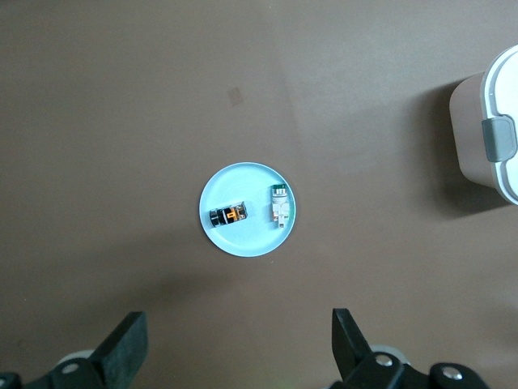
**Question:** how wide would u say the light blue plate is
A. 186 millimeters
B. 299 millimeters
**Answer:** A

**Question:** dist the orange switch @ (229, 215) to the light blue plate @ (243, 181)?
A. 35 millimeters
B. 69 millimeters
**Answer:** B

**Question:** For the light blue plate and the white lidded box, whose distance to the camera is larger?
A. the light blue plate
B. the white lidded box
**Answer:** A

**Question:** From where this photo was taken, how far away is the orange switch?
A. 288 millimeters
B. 597 millimeters
**Answer:** B

